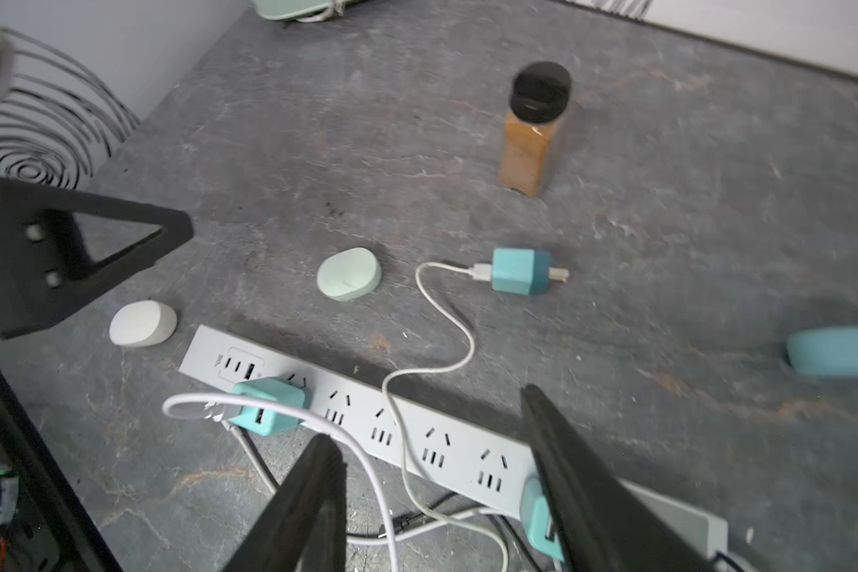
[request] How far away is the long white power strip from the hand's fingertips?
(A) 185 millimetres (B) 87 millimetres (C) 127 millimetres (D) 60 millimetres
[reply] A
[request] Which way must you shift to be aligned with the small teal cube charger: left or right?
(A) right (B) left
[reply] A
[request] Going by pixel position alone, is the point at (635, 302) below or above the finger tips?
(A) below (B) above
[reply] B
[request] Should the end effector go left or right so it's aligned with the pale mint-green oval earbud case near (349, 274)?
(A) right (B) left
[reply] B
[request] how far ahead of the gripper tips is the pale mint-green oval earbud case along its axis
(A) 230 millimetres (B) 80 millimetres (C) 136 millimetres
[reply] A
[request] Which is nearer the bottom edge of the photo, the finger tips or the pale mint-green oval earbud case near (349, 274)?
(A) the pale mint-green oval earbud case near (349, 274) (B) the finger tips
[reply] B
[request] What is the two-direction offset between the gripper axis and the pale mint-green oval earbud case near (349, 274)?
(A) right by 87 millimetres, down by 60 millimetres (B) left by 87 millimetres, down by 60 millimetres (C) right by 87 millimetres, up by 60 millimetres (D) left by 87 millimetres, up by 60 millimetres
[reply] B
